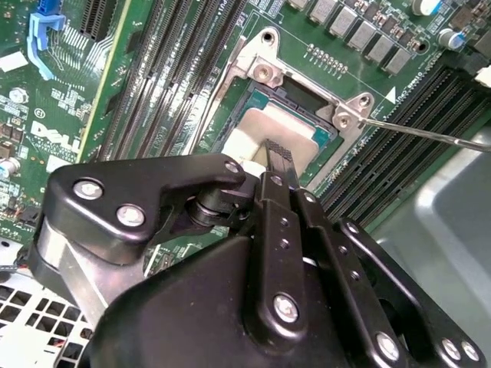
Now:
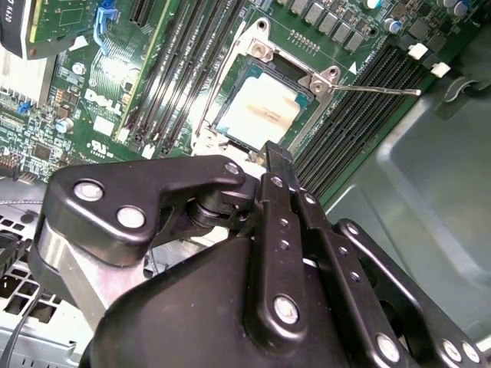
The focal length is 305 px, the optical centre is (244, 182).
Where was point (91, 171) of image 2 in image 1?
on the gripper
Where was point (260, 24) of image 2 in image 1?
[266, 36]
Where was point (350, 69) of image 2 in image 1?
[387, 96]
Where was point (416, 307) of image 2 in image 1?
on the gripper
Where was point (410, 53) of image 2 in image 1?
[477, 78]
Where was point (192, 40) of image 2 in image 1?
[172, 58]
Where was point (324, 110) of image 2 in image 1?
[350, 149]
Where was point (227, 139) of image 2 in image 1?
hidden
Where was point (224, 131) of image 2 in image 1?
hidden
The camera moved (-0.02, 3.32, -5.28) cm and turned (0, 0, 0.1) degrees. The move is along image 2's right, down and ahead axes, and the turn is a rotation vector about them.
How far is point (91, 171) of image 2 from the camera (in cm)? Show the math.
Match in image 1: it moves with the camera, so can't triangulate
Depth ≈ 7.7 cm
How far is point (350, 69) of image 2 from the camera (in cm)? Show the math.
Match in image 1: (387, 96)
Lens distortion: small
With the camera's turn undone = (387, 96) rotated by (0, 0, -0.1) degrees = (387, 96)
Parallax in x = 387 - 350 = 37 px
Pixels from centre = 387 - 244 = 143 px
Depth = (focal length × move right - pixels from centre × move ahead) / parallax = (305 × (-0.02) - 143 × (-5.28)) / 37 = (-6.1 - (-755.04)) / 37 = 748.94 / 37 = 20.2 cm
